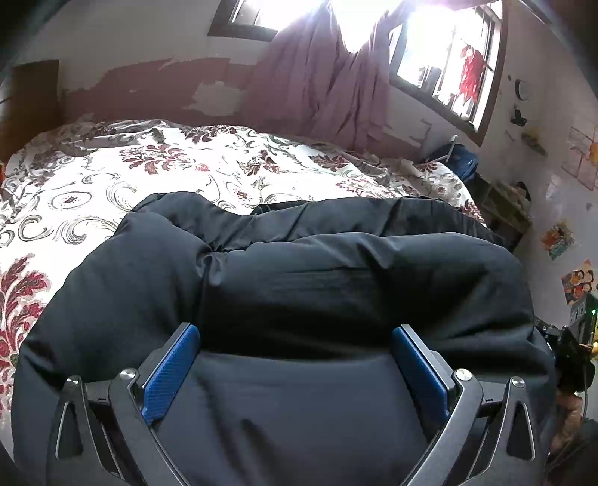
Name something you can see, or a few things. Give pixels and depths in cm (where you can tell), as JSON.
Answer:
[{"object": "dark padded jacket", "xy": [299, 284]}, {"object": "folded garment", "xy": [336, 284]}, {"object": "floral bedspread", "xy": [112, 180], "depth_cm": 23.4}]

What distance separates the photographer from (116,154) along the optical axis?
0.292 meters

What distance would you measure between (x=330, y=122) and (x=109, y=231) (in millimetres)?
1047

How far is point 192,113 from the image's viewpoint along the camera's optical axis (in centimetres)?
84.0

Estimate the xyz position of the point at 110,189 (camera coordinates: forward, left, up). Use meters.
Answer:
(0.219, 0.240, 0.092)

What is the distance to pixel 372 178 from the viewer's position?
760 millimetres

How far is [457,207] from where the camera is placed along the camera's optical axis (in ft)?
2.603

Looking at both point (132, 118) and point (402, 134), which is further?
point (402, 134)

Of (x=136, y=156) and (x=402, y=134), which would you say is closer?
(x=136, y=156)

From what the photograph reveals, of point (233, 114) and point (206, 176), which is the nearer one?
point (206, 176)

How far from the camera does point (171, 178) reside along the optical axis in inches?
11.86

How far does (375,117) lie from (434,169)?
39.3 cm

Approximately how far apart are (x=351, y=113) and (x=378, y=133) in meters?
0.181

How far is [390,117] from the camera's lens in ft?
3.229

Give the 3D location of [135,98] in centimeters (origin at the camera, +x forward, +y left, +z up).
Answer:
(69.8, 77.0, 77.9)

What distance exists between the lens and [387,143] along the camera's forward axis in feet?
3.520

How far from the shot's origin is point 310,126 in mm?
965

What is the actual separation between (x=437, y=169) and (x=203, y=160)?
3.485 ft
